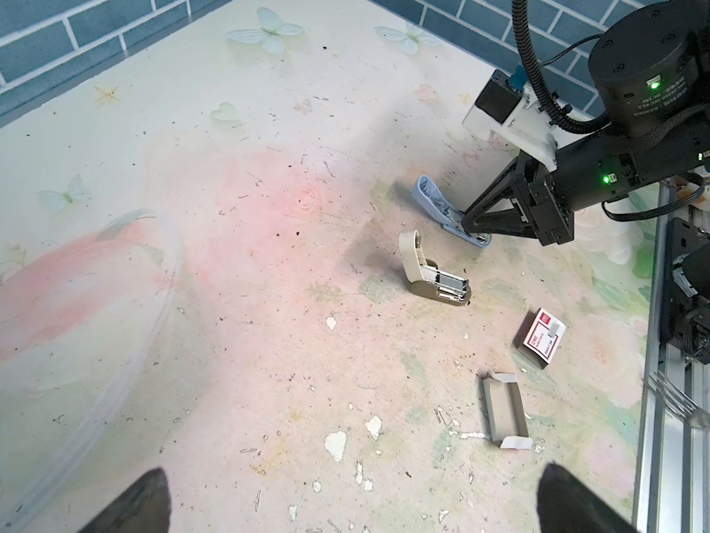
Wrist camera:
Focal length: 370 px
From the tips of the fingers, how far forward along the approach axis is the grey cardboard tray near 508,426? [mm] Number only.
177

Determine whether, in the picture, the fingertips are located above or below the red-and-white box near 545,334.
below

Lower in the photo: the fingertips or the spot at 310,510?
the spot at 310,510

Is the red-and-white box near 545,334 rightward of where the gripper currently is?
yep

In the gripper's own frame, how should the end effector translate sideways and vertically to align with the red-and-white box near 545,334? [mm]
right by 202; down by 142

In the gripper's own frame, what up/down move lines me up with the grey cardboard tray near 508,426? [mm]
down by 183

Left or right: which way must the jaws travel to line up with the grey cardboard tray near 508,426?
right

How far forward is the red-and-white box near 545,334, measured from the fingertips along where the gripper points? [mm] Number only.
248

